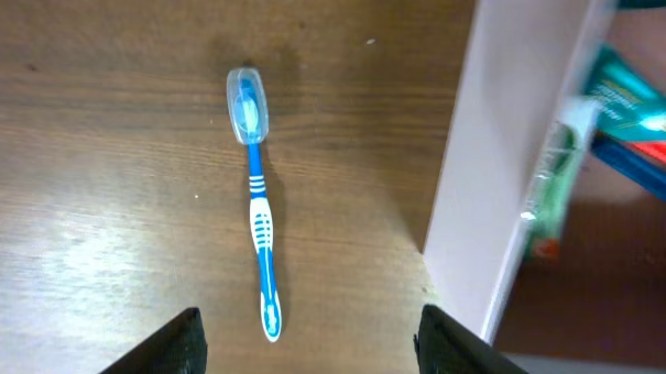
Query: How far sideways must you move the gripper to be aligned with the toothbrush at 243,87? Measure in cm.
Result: Something like 3.5 centimeters to the left.
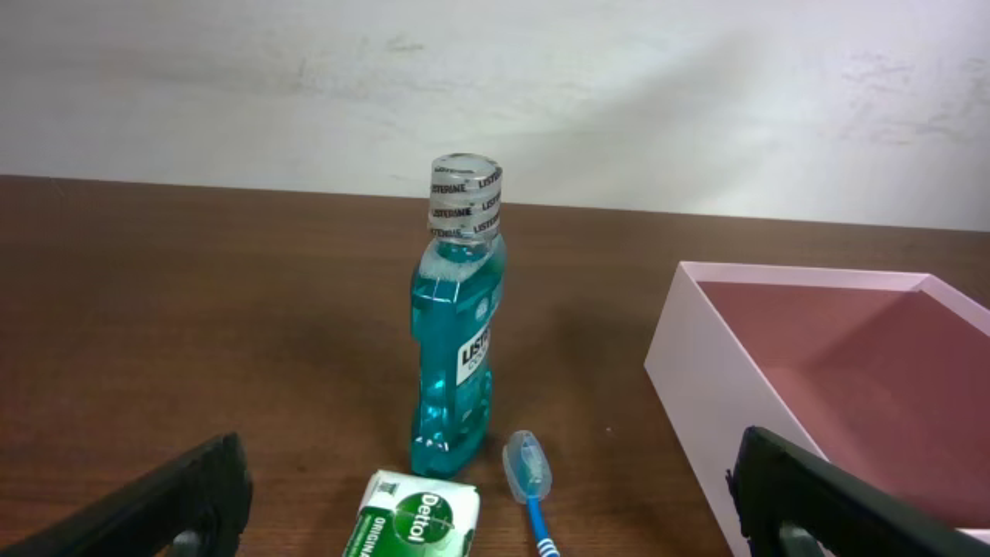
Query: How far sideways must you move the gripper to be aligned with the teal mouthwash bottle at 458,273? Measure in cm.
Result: Something like 1.6 centimeters to the left.
